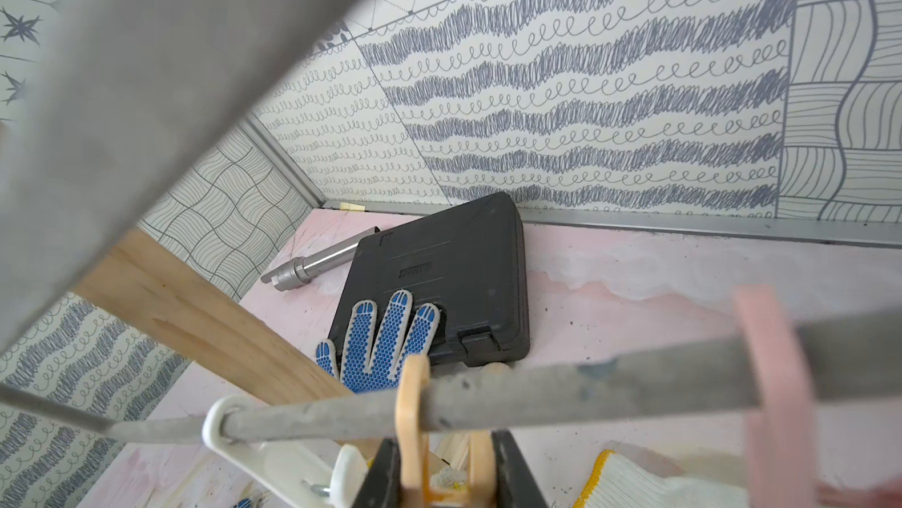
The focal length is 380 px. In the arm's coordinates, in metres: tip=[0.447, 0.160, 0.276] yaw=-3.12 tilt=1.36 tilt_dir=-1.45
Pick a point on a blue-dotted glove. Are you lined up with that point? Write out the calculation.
Blue-dotted glove: at (365, 374)
Going straight down, the gripper lands at: (444, 452)
Gap right in the picture ≈ -0.183 m
Gap up in the picture ≈ 0.179 m
Picture right, in the arm's axes = (cos(yaw), sin(yaw)) = (cos(-3.12), sin(-3.12)) = (-1.000, -0.022)
Picture up, in the arm's axes = (-sin(yaw), cos(yaw)) = (0.022, -1.000)
Move = gap right · picture right + gap up · picture up = -0.183 · (-1.000, -0.022) + 0.179 · (0.022, -1.000) = (0.187, -0.175) m
Goal = tip + move = (0.447, 0.160) + (0.187, -0.175) = (0.634, -0.015) m
Distance to move = √(0.187² + (-0.175)²) = 0.256 m
Lined up (within 0.02 m)? 0.256 ≥ 0.02, so no
